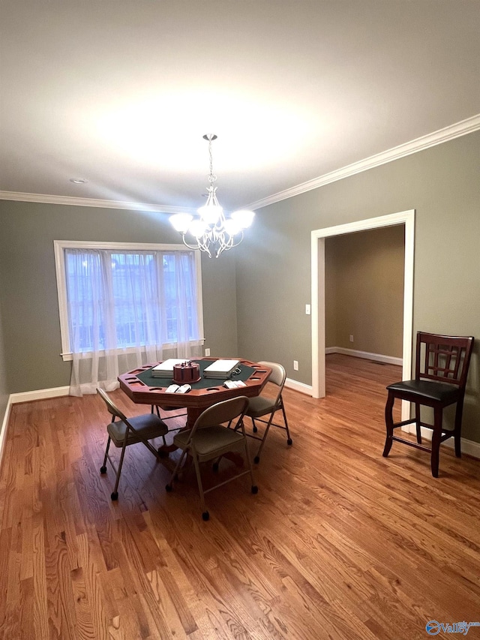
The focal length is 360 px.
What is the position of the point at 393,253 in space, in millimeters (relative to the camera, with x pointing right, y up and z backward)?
(2578, 1109, -6004)

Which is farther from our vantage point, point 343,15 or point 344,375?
point 344,375

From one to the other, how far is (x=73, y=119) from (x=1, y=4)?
3.37 feet

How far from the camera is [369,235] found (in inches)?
251

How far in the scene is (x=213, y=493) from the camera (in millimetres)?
2549

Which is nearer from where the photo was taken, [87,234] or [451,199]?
[451,199]

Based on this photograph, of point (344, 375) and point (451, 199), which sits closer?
point (451, 199)

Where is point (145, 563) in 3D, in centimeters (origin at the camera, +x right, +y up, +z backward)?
(-51, -131, -192)

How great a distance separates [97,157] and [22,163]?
74 cm

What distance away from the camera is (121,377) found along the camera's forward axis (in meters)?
2.89

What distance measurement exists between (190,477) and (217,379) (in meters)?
0.78

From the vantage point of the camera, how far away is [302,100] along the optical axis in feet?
7.45

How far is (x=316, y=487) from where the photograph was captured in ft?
8.44

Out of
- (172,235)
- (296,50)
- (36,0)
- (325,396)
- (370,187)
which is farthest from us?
(172,235)

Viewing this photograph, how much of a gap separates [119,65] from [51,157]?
164 cm

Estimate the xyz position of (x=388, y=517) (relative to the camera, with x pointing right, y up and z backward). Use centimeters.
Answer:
(93, -123, -223)

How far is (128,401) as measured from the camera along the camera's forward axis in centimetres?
452

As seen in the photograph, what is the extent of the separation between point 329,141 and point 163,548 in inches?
123

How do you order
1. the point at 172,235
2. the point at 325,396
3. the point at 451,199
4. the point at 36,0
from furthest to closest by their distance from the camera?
the point at 172,235
the point at 325,396
the point at 451,199
the point at 36,0

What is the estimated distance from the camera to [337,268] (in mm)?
6961

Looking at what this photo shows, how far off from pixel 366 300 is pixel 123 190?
14.7 feet

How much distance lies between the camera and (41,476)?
2824mm

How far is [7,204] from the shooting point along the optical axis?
432 centimetres
